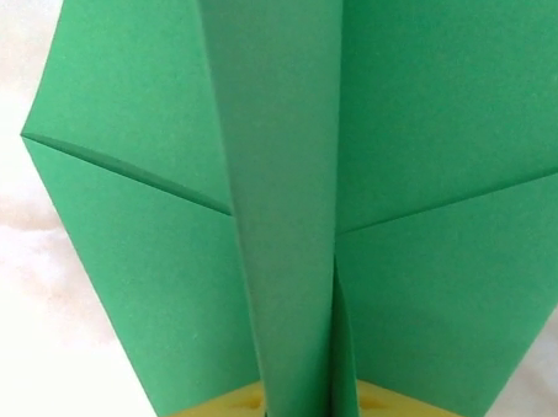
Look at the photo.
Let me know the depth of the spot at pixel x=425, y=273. 8.3 centimeters
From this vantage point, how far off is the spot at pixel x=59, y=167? 8.9 centimeters
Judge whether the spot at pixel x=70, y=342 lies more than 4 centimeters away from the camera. yes
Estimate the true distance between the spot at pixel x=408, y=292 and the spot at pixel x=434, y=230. 1.2 centimeters
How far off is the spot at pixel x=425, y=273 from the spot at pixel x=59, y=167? 6.8 centimeters
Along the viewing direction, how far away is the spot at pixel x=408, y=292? 8.4 centimeters
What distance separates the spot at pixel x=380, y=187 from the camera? 8.1 centimeters
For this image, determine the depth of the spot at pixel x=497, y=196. 7.8 centimeters
